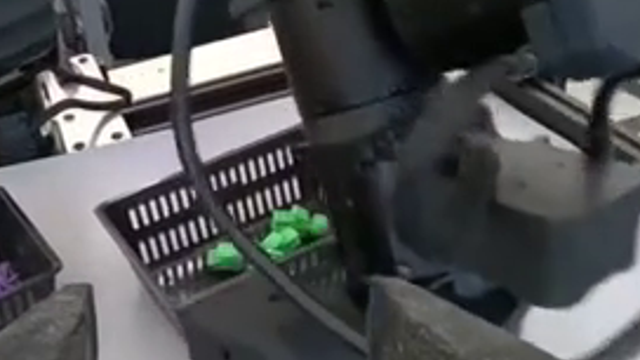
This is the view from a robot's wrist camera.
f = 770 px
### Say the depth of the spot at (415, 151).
270mm

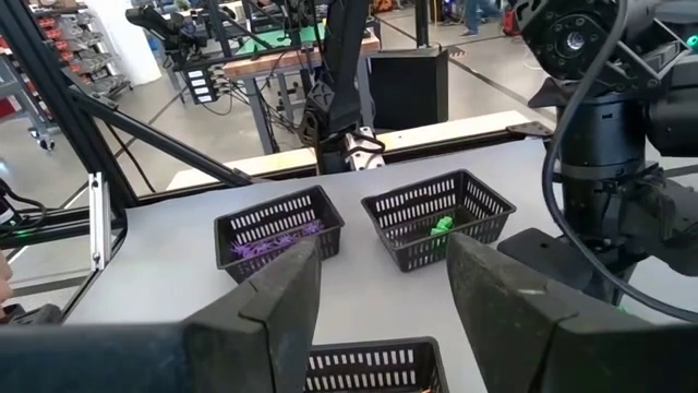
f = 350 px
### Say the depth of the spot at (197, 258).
506mm

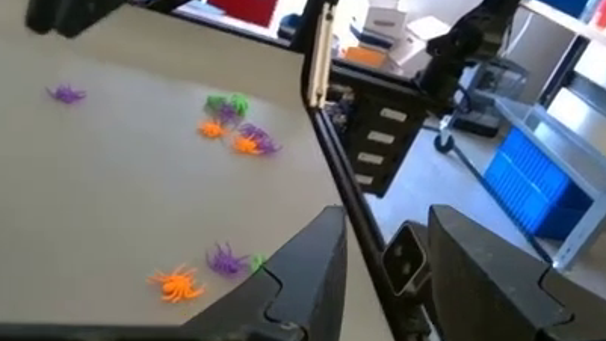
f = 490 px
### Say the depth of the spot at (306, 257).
78mm

